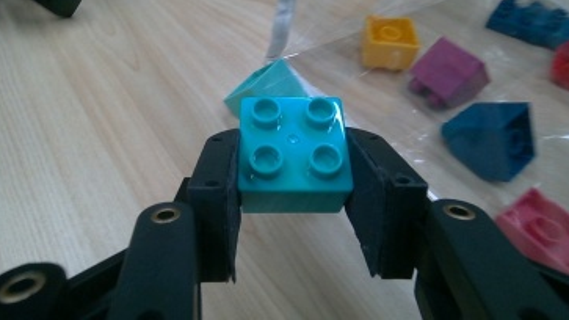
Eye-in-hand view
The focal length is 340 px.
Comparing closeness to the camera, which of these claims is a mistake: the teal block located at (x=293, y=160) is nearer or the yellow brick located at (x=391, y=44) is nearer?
The yellow brick is nearer.
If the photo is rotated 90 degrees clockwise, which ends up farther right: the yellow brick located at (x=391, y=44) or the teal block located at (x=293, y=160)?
The yellow brick.
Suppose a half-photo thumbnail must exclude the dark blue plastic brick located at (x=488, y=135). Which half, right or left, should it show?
Left.
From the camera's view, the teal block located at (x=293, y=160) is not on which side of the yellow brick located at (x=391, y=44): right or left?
Right.
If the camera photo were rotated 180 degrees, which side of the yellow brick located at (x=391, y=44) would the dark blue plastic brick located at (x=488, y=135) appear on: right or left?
Left.
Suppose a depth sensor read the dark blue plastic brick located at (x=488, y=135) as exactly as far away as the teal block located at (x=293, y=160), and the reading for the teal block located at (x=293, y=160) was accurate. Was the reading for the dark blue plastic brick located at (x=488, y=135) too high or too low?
Too low.
